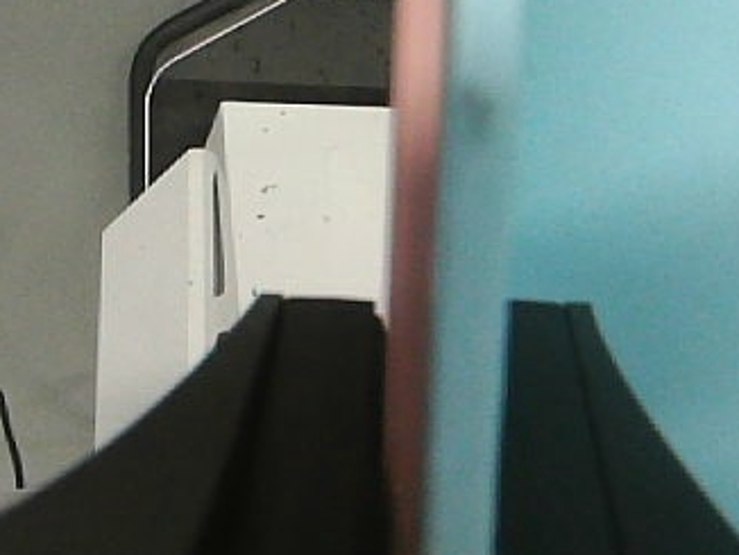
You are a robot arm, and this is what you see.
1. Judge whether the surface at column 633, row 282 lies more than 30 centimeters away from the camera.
No.
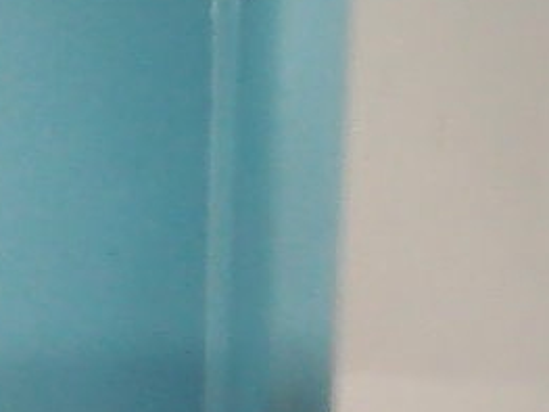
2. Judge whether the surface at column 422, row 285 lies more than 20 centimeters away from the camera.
Yes.
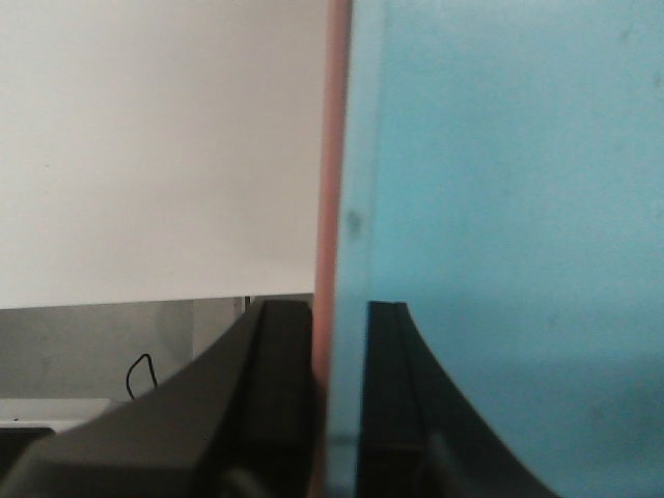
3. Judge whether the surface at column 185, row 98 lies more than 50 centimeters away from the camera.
No.
